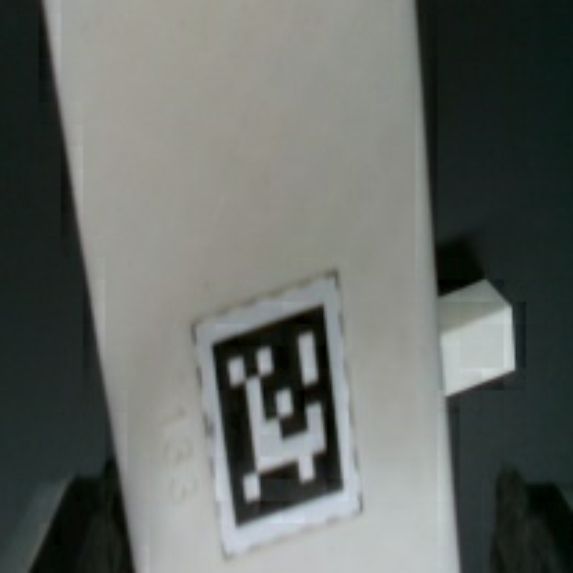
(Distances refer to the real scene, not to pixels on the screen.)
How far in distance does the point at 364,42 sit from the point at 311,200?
0.016 meters

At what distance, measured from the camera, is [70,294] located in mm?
248

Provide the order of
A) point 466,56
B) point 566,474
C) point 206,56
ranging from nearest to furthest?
1. point 206,56
2. point 466,56
3. point 566,474

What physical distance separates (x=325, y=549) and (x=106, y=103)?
57 mm

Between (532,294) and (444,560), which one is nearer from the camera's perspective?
(444,560)

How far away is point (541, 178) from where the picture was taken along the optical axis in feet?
0.798

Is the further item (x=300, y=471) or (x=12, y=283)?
(x=12, y=283)

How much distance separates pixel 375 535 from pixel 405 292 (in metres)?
0.026

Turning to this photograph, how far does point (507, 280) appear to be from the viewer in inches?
9.94

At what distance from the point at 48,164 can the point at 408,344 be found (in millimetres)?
224

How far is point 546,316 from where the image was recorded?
25.6 centimetres

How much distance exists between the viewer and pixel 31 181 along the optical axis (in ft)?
0.779

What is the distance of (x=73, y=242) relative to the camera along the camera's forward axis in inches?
9.58

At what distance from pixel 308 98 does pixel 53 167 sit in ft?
0.696

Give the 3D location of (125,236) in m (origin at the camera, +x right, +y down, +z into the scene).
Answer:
(-0.026, -0.005, 0.072)

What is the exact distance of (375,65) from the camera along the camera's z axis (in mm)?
70

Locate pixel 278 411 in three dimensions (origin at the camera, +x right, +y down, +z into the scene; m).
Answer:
(-0.001, 0.012, 0.076)

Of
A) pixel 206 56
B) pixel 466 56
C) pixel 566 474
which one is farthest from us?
pixel 566 474

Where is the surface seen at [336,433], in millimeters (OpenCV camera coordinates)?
(9, 14, 77)

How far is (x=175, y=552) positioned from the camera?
3.06 inches

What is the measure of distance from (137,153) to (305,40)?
2.9 centimetres

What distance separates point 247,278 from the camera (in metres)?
0.072

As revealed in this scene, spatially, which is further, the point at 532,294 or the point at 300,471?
the point at 532,294
